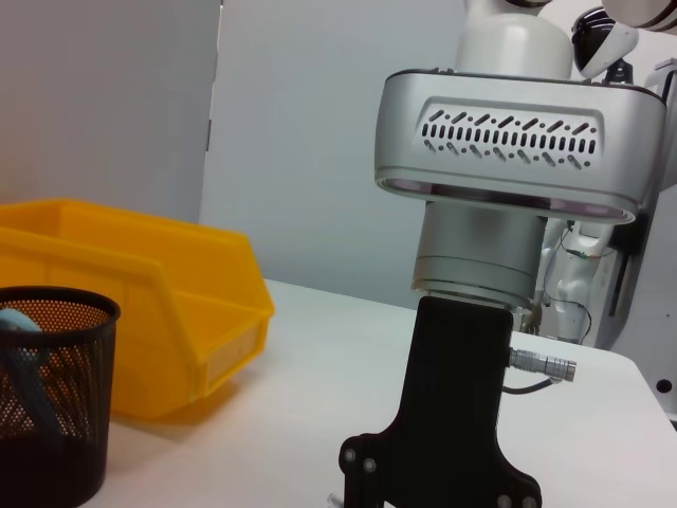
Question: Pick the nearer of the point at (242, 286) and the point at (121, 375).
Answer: I'd say the point at (121, 375).

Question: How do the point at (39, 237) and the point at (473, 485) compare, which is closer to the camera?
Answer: Looks like the point at (473, 485).

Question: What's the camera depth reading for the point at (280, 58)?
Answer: Around 35.1 inches.

